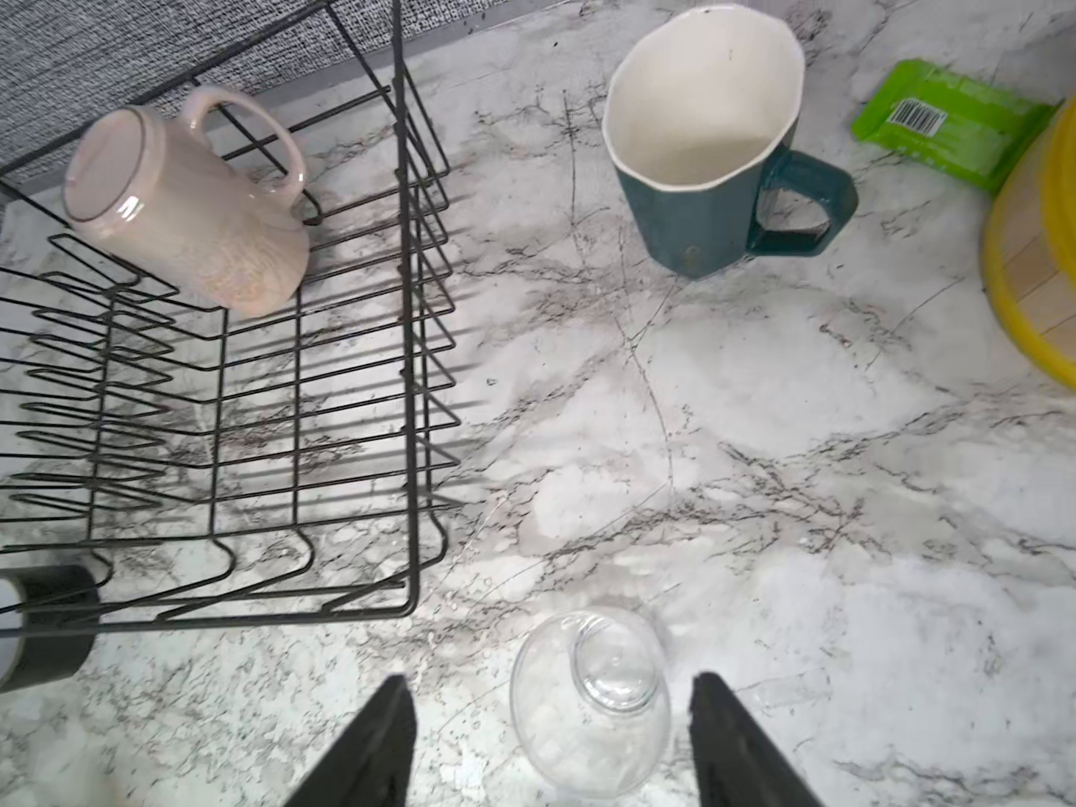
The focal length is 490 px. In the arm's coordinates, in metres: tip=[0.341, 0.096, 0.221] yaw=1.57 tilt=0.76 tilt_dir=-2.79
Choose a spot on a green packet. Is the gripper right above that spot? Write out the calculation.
Green packet: at (948, 121)
Where the gripper would land: (662, 608)
Gap right in the image ≈ 0.167 m
Gap up in the image ≈ 0.246 m
Image right, in the arm's axes = (cos(yaw), sin(yaw)) = (cos(1.57), sin(1.57)) = (0.001, 1.000)
Image up, in the arm's axes = (-sin(yaw), cos(yaw)) = (-1.000, 0.001)
Move = gap right × image right + gap up × image up = 0.167 × (0.001, 1.000) + 0.246 × (-1.000, 0.001) = (-0.246, 0.167) m
Target = tip + move = (0.341, 0.096) + (-0.246, 0.167) = (0.095, 0.263) m
Length of the move = √((-0.246)² + 0.167²) = 0.297 m
Lined up (within 0.02 m)? 0.297 ≥ 0.02, so no
